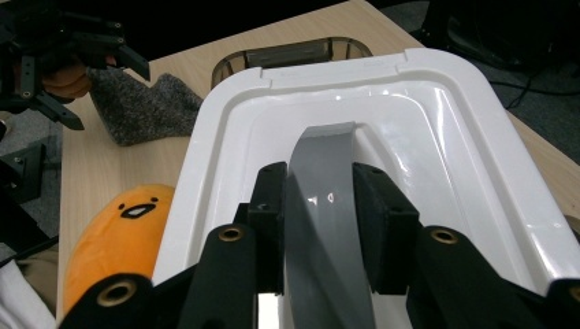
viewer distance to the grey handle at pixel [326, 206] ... 0.09 metres
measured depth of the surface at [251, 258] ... 0.06 metres
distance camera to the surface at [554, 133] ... 1.21 metres
